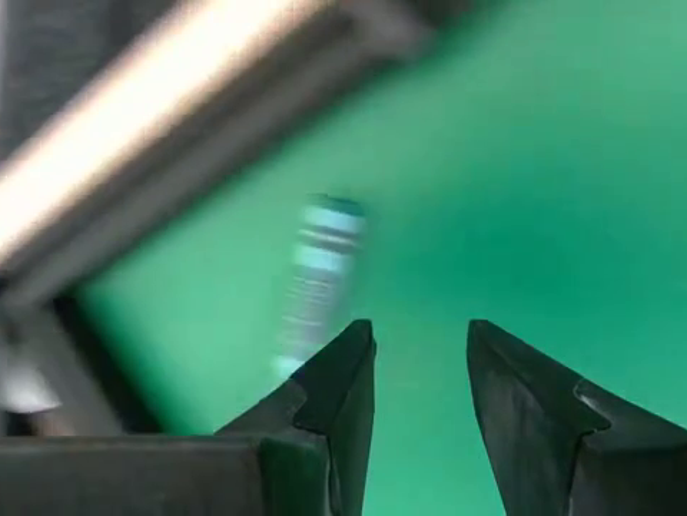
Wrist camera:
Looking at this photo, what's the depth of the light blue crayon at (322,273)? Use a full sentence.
Seen from the camera, the light blue crayon at (322,273) lies at a depth of 146 millimetres.

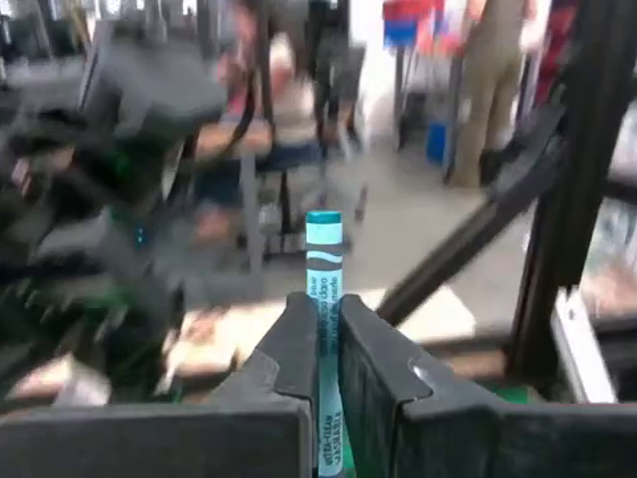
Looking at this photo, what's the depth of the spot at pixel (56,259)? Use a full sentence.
Seen from the camera, the spot at pixel (56,259) lies at a depth of 198 millimetres.

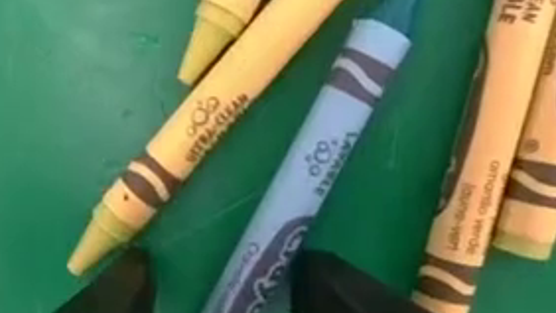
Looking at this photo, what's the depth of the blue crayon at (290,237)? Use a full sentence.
Seen from the camera, the blue crayon at (290,237) lies at a depth of 101 millimetres.

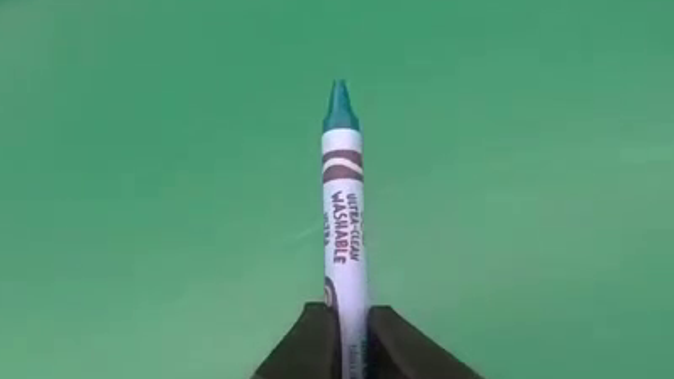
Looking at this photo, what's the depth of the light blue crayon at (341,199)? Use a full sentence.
Seen from the camera, the light blue crayon at (341,199) lies at a depth of 112 millimetres.

